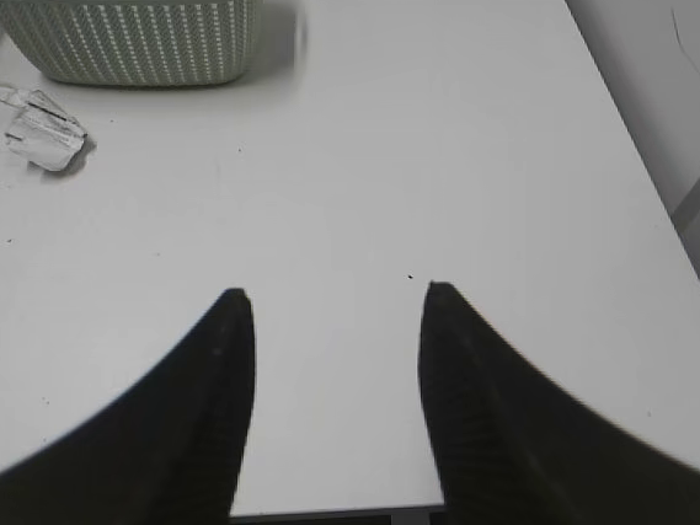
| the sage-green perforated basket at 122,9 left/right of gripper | left |
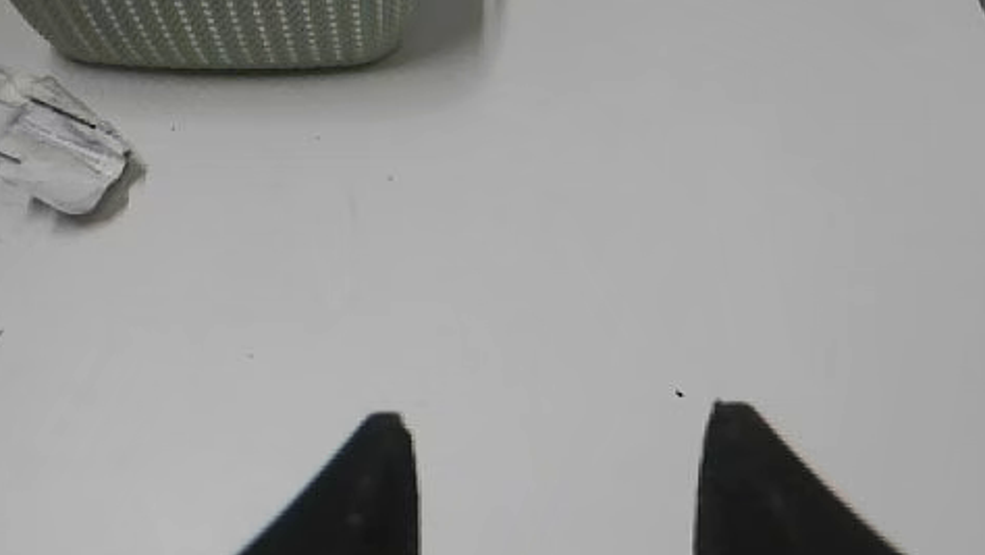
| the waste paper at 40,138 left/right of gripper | left |
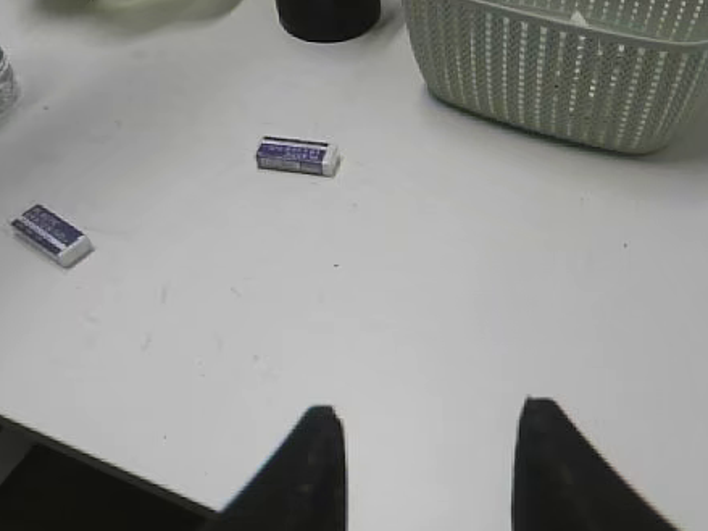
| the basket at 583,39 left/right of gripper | right |
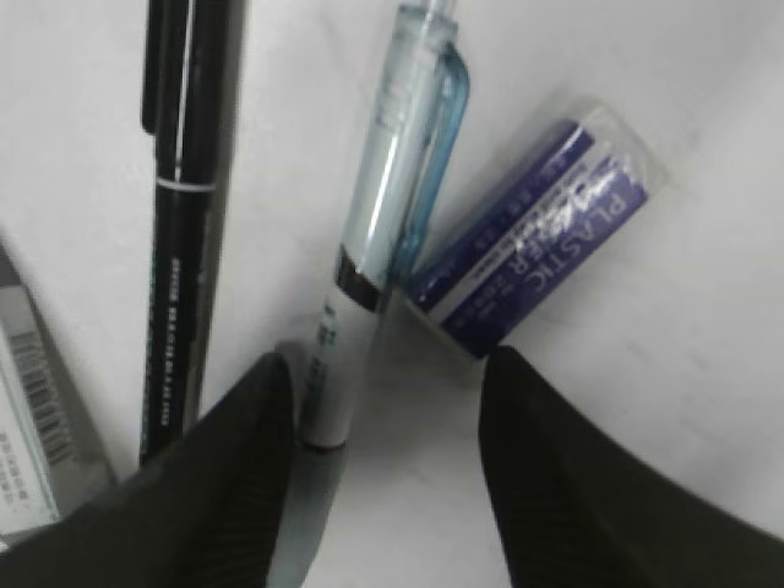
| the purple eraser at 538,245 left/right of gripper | right |
